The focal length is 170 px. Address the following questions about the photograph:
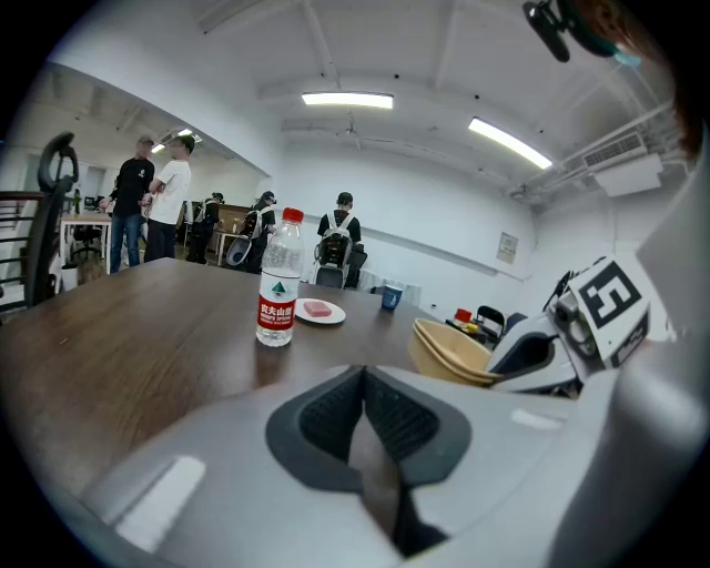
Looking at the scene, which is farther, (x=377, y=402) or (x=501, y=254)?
(x=501, y=254)

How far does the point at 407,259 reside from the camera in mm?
3237

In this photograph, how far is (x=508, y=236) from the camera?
2.820 m

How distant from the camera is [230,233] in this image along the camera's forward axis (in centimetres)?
326.9

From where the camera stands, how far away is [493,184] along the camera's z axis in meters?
2.738

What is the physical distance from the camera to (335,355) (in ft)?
0.991

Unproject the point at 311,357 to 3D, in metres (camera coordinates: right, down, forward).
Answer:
(-0.084, 0.131, 0.276)

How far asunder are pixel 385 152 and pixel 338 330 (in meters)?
3.920

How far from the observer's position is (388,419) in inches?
3.04

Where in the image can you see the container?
[449,350]

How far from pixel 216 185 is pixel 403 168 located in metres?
4.526

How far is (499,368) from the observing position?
0.492ft

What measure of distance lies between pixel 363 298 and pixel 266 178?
14.079 ft

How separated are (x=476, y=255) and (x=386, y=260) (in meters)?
1.877

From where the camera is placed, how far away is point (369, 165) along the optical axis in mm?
3065

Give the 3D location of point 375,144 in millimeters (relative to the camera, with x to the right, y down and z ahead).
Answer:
(348, -2868, 2861)

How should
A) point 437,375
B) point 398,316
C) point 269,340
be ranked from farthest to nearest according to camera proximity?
point 398,316 > point 269,340 > point 437,375
